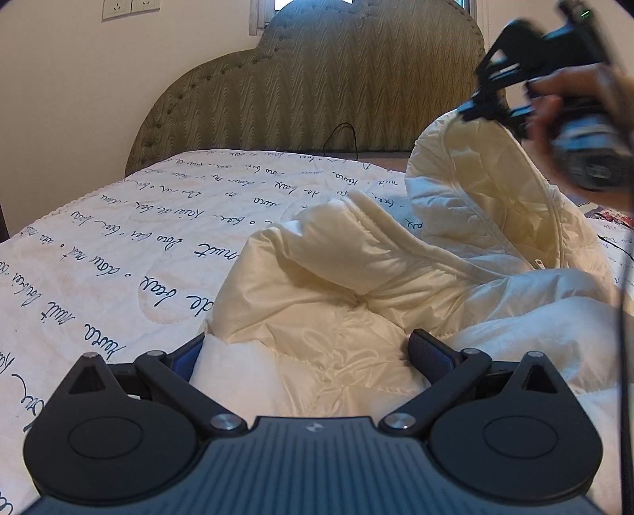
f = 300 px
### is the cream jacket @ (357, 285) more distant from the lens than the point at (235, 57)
No.

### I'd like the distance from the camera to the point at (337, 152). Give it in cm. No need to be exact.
Depth: 94cm.

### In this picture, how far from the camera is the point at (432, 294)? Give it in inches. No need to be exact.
The camera is 6in from the point at (432, 294).

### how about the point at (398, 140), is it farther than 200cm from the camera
No.

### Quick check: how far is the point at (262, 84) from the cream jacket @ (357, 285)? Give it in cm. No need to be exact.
79cm

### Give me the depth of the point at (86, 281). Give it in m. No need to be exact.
I'd say 0.20m.

